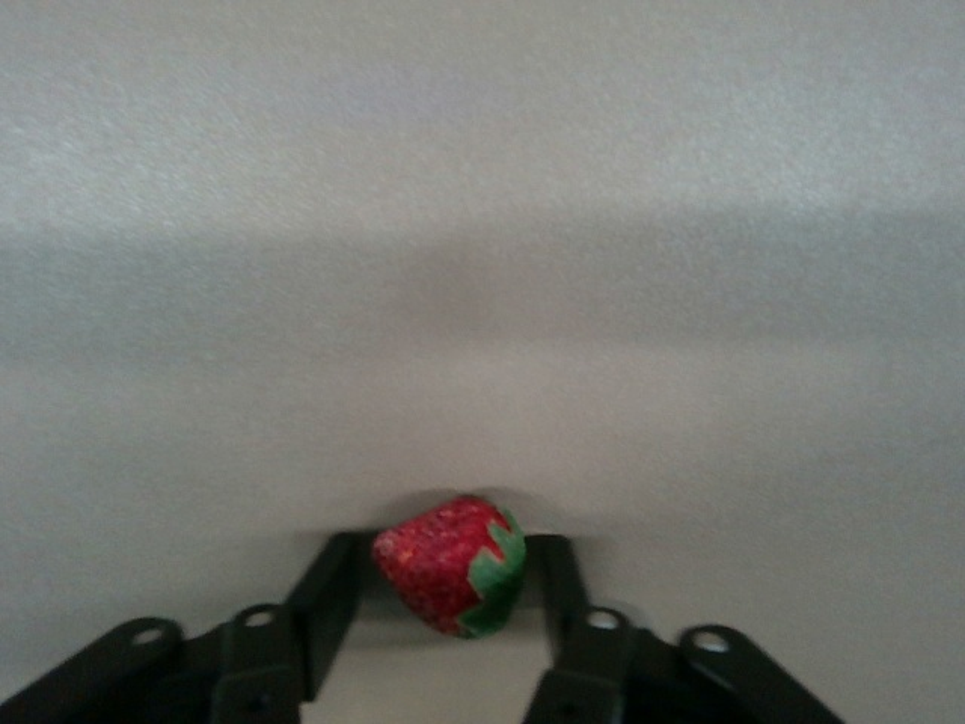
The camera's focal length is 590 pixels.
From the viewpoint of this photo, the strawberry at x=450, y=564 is 13 cm away.
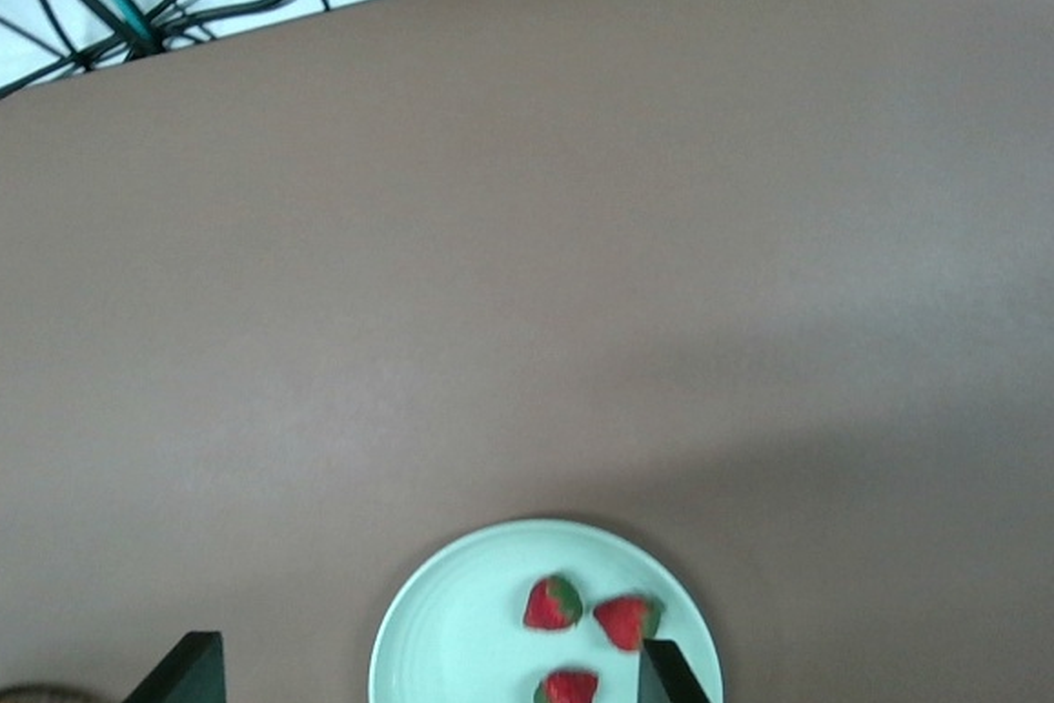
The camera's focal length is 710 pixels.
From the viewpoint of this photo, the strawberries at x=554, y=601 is 39 cm away.
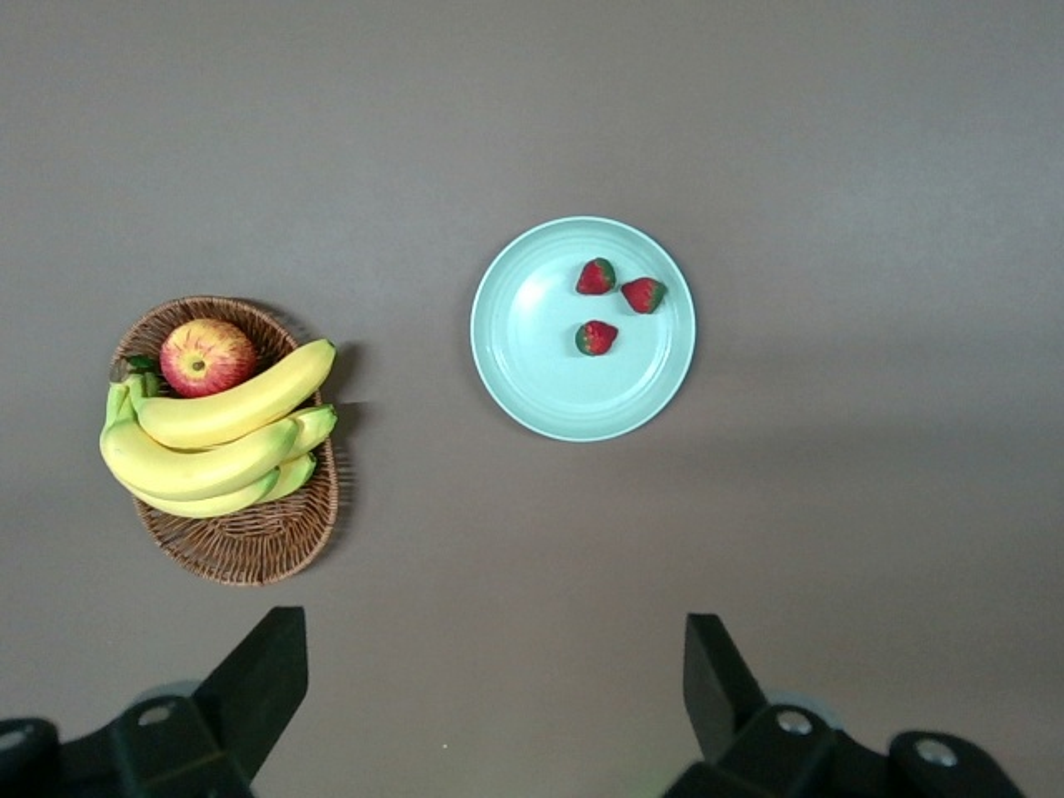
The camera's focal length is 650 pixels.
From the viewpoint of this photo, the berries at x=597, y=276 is 55 cm away.
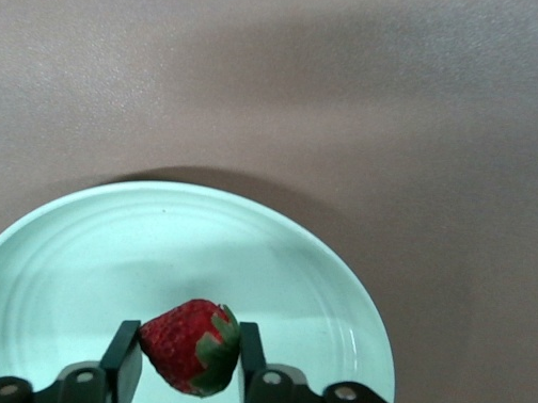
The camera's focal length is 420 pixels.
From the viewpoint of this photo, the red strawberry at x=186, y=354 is 13 cm away.
